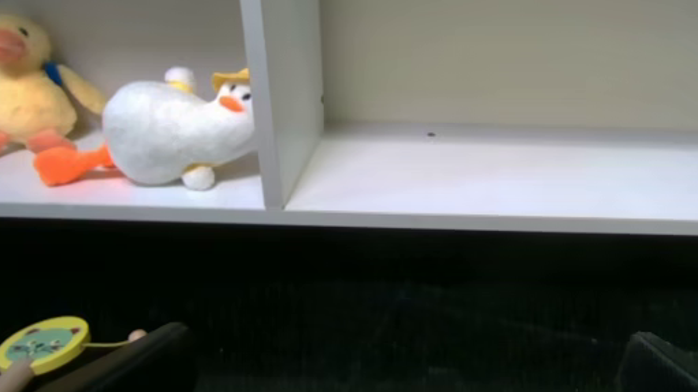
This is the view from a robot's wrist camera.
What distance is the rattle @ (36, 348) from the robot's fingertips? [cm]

31.8

